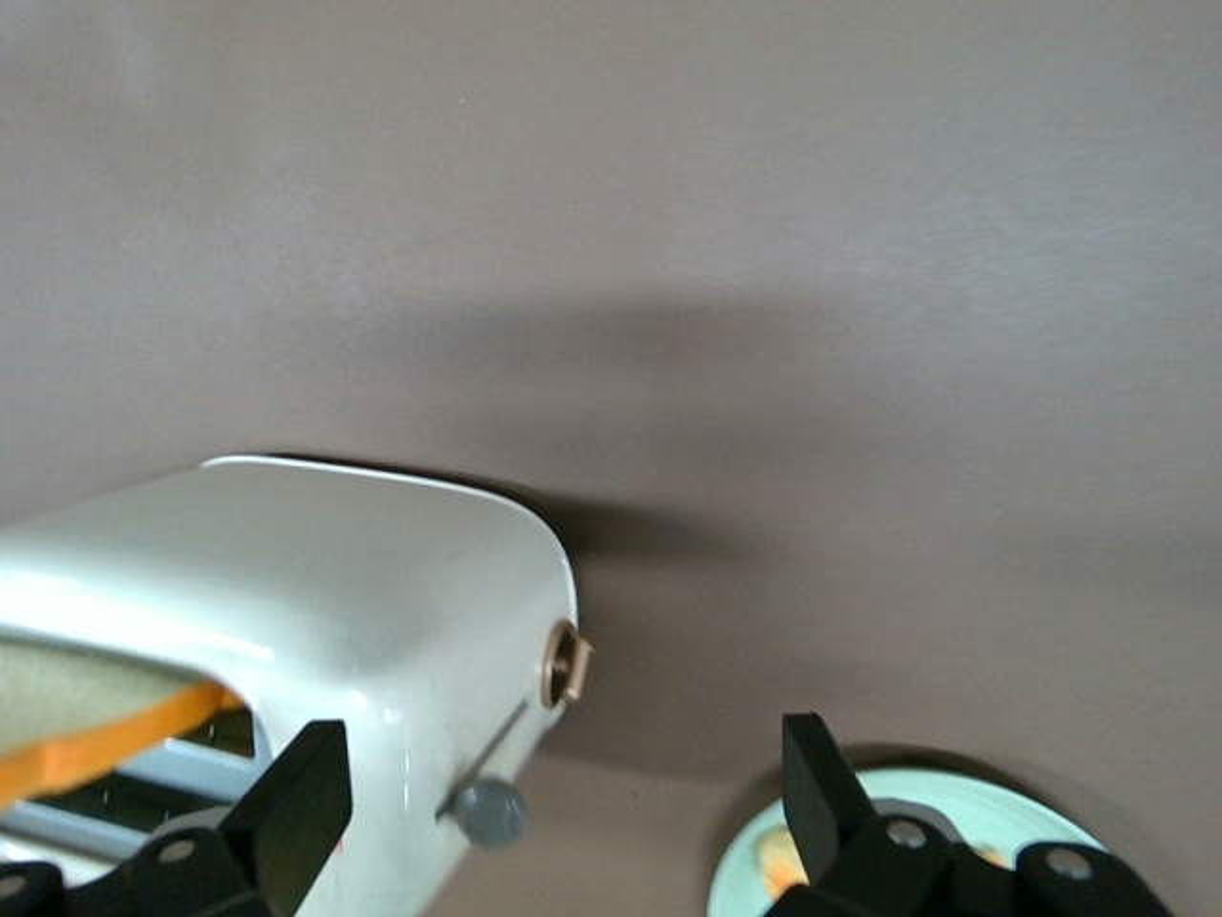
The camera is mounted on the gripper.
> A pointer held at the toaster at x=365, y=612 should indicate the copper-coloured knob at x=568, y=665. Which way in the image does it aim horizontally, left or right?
right
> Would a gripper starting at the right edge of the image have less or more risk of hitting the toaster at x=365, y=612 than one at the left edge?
less
